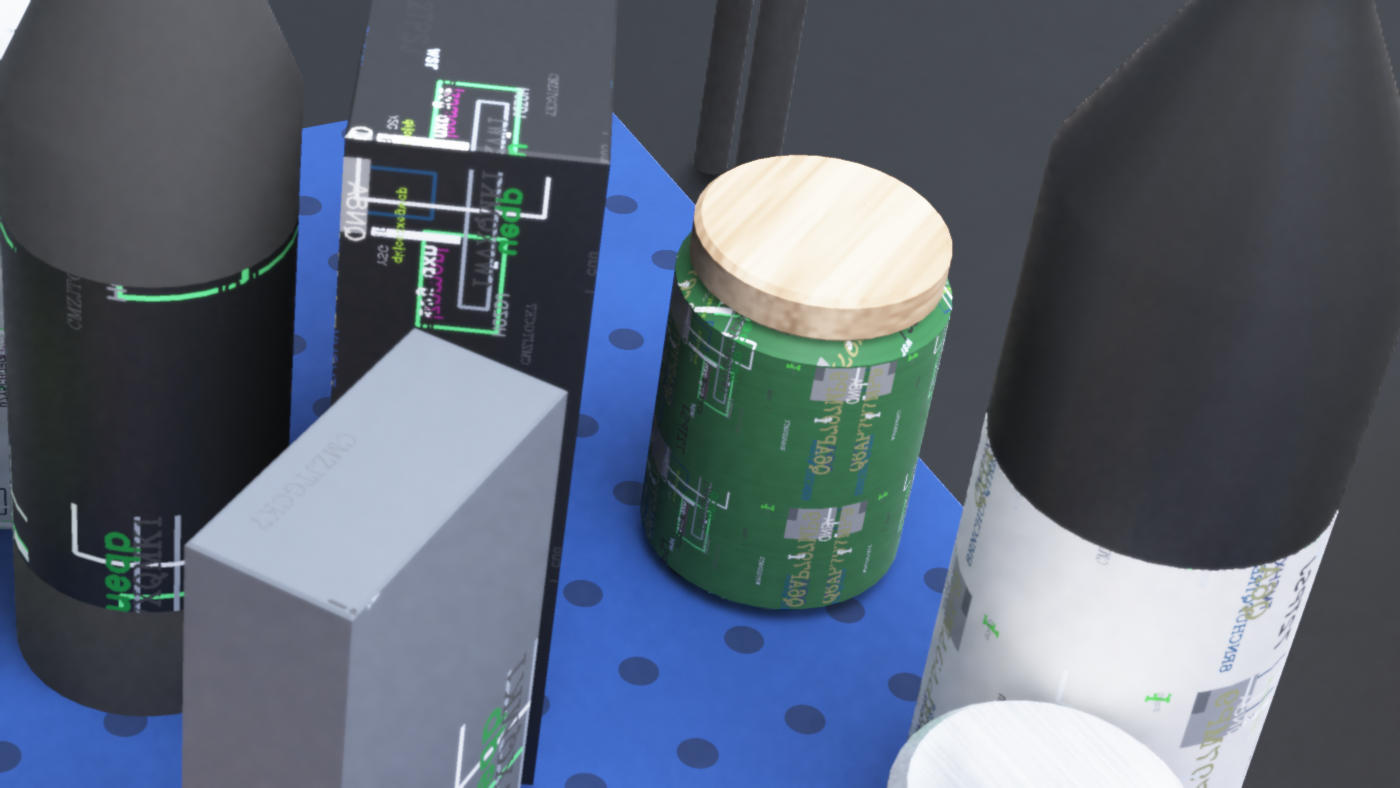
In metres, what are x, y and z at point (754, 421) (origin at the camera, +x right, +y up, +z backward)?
(0.016, -0.008, -0.794)

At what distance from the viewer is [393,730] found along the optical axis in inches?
23.63

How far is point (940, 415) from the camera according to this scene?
196.9cm

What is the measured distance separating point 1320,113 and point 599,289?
411 millimetres

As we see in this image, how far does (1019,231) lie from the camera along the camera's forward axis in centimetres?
216.7

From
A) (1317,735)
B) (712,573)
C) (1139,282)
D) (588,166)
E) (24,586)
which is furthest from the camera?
(1317,735)

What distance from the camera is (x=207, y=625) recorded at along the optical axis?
0.58 metres

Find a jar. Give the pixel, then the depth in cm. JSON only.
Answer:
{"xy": [795, 381], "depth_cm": 78.2}

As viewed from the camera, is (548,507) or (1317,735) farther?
(1317,735)

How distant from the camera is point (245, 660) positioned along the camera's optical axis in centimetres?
57.7

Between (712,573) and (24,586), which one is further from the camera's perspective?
(712,573)

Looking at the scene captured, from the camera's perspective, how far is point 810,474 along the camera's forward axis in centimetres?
80.3

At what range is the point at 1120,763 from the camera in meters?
0.65

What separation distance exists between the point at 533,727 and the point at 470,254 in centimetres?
15.9

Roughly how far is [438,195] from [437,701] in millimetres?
120

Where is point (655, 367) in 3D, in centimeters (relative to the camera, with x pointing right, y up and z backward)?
(-1.5, 0.9, -93.1)

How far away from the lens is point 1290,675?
179.8 cm

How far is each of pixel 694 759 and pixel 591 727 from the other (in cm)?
3.1
